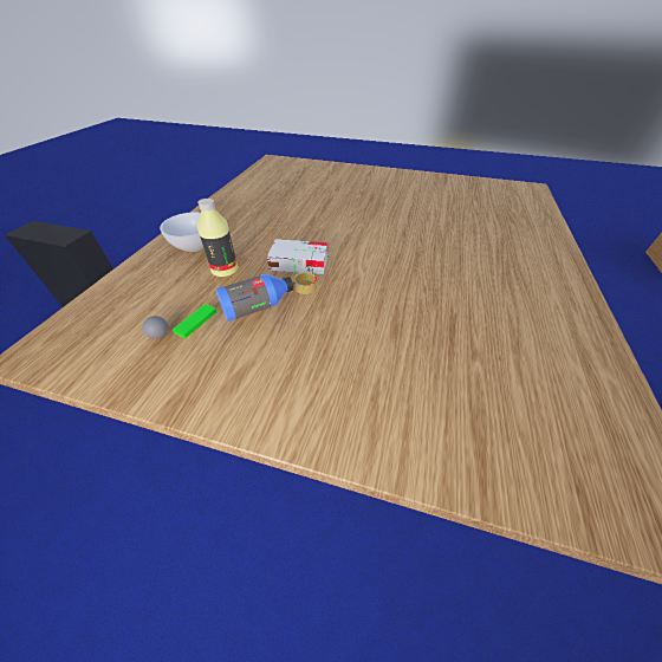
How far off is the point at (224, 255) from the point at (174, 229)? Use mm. 224 mm.
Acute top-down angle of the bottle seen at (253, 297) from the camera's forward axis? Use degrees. 60 deg.
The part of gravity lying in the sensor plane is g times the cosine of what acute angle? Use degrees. 46 deg.
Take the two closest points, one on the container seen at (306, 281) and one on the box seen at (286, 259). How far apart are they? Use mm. 25 mm.
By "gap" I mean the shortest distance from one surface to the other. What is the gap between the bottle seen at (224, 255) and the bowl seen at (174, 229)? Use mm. 46 mm.
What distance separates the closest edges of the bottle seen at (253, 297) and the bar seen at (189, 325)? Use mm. 11 mm.
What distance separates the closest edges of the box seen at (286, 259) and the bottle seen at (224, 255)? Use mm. 77 mm.
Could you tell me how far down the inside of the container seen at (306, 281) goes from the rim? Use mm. 20 mm.
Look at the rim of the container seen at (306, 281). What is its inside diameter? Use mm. 44 mm.
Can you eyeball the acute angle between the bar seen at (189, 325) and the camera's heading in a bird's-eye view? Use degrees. 28 deg.
